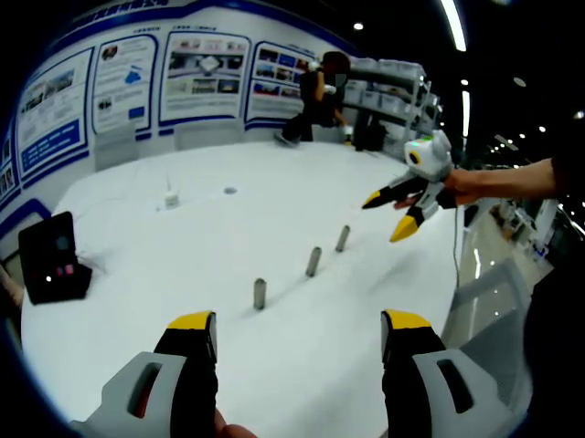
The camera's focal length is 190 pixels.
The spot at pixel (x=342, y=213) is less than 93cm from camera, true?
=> yes
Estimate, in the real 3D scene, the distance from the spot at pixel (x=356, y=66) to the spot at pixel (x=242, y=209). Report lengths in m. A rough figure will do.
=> My estimate is 2.76m.
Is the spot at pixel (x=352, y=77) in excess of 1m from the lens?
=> yes
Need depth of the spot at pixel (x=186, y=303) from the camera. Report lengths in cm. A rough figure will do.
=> I'd say 23cm.
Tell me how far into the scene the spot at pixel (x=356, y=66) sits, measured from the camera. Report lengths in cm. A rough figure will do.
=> The camera is 191cm from the spot at pixel (x=356, y=66).
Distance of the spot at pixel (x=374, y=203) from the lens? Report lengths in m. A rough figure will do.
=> Estimated at 0.34m.
